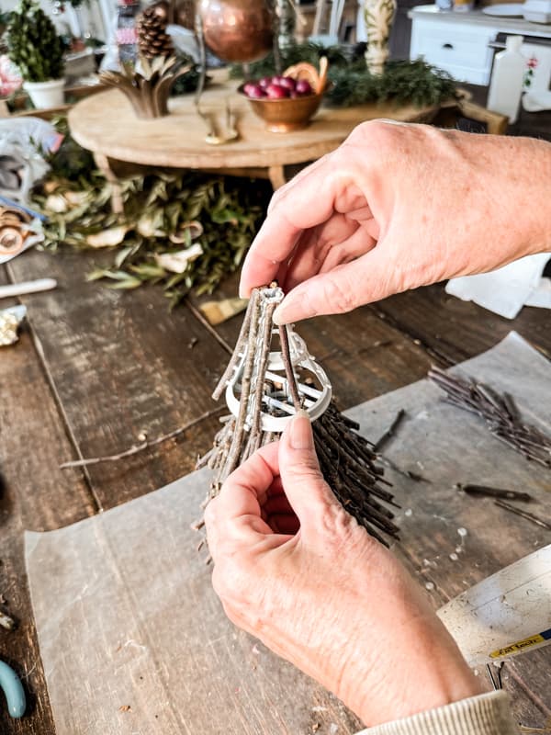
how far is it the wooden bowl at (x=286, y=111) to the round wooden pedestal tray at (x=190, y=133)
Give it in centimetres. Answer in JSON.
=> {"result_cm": 16.0}
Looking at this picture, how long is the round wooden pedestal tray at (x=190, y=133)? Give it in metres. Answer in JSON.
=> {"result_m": 0.567}
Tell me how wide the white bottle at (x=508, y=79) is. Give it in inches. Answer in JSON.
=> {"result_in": 2.3}
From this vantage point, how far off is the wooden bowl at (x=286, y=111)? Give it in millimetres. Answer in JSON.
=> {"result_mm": 1181}
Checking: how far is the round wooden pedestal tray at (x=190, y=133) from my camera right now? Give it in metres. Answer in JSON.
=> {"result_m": 1.234}
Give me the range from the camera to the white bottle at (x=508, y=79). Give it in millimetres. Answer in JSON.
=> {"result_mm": 1382}
